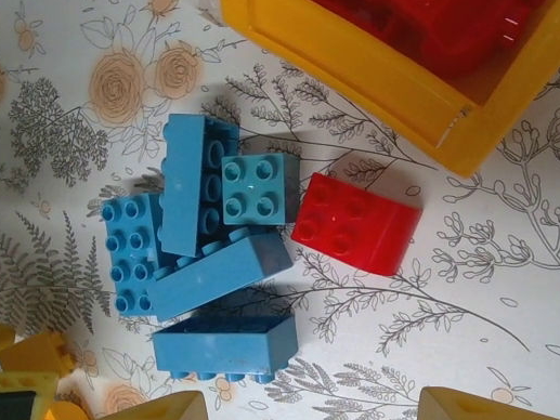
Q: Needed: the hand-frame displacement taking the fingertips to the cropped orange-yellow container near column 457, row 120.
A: 5 cm right, 5 cm up, 7 cm forward
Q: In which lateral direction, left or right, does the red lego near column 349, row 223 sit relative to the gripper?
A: right
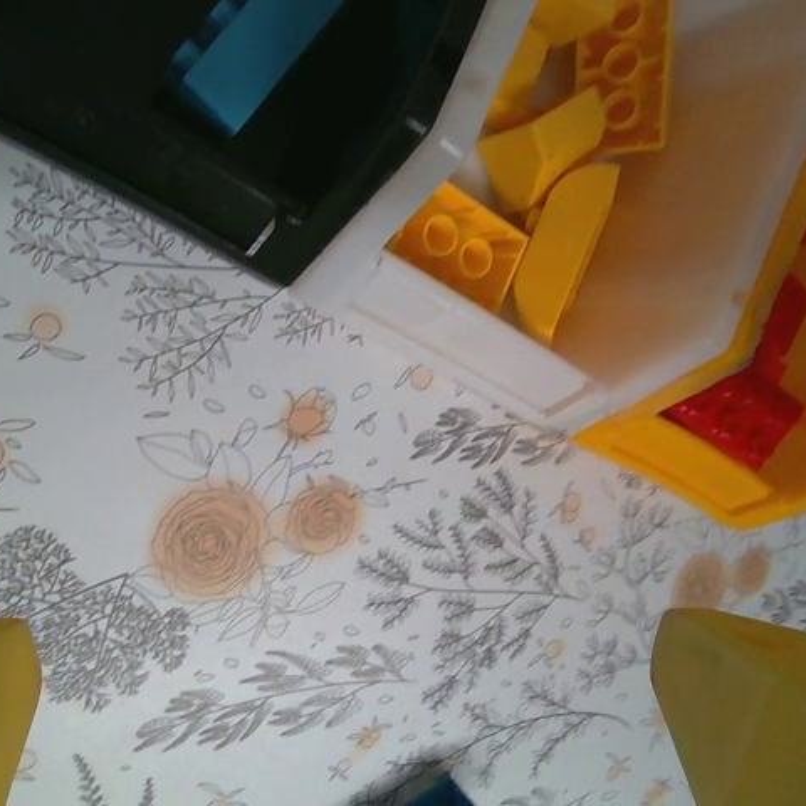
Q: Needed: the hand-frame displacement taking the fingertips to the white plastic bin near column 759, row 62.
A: 14 cm right, 8 cm up, 18 cm forward
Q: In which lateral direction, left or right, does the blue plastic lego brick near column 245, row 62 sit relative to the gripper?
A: left
